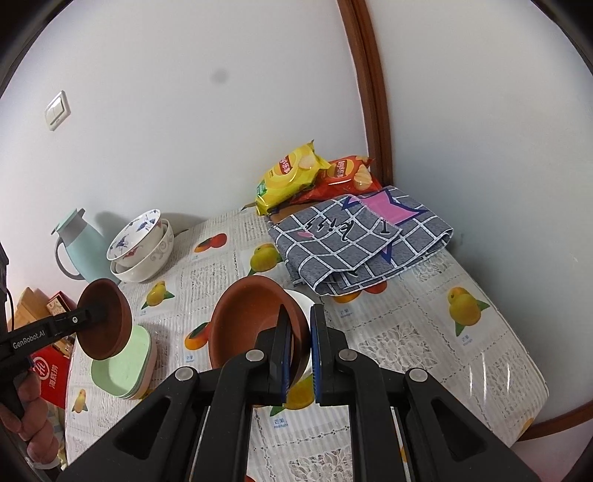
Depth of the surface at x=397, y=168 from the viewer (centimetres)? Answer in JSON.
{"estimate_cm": 57.8}
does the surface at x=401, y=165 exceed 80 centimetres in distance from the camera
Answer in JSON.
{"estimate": false}
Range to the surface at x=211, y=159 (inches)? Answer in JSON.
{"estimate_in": 20.0}
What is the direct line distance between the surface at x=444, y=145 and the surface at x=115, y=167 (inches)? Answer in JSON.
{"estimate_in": 30.6}
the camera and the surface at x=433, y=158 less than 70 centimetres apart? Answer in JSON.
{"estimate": true}
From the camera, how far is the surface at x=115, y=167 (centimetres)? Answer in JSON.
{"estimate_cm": 41.5}
